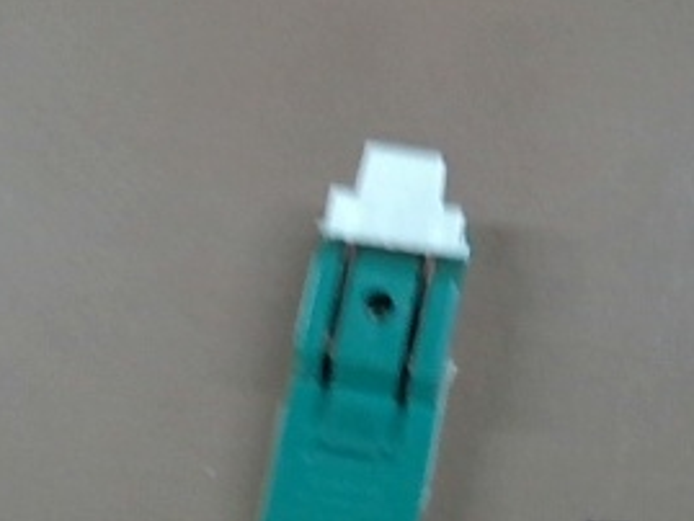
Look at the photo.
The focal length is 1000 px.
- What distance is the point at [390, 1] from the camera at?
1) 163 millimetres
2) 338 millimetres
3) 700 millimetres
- 2
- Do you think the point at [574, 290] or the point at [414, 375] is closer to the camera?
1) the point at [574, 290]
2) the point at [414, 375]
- 2
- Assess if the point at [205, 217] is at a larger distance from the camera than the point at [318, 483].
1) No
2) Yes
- 2
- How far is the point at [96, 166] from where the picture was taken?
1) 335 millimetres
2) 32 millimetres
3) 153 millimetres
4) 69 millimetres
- 1
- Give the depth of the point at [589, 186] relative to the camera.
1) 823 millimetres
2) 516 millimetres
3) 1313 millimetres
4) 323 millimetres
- 4
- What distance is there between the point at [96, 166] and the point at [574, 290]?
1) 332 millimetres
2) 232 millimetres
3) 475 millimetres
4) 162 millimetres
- 4
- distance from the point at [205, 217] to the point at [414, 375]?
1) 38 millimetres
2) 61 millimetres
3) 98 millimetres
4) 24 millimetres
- 3
